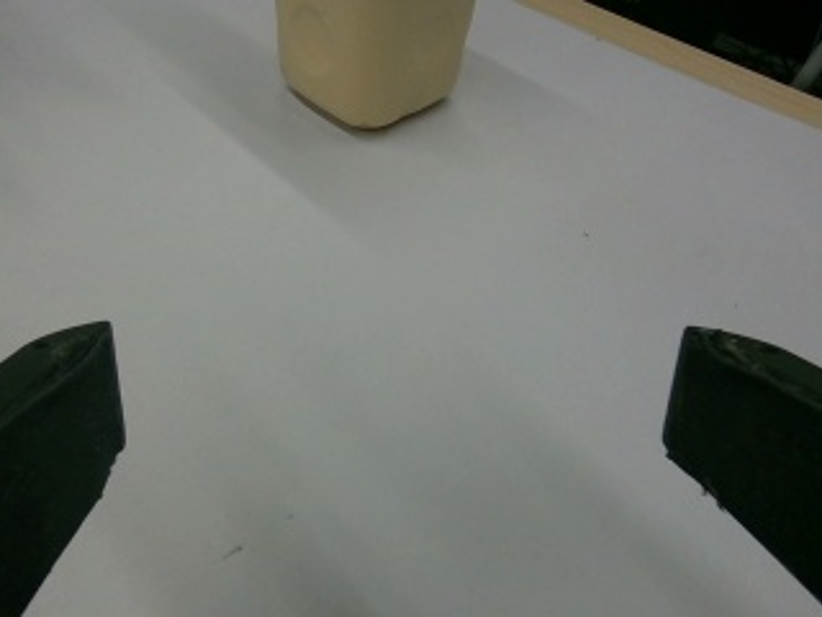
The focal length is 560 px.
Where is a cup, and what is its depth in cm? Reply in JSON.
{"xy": [376, 50], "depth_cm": 25.6}
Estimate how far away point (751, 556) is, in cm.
16.6
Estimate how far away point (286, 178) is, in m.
0.271
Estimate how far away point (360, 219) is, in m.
0.254
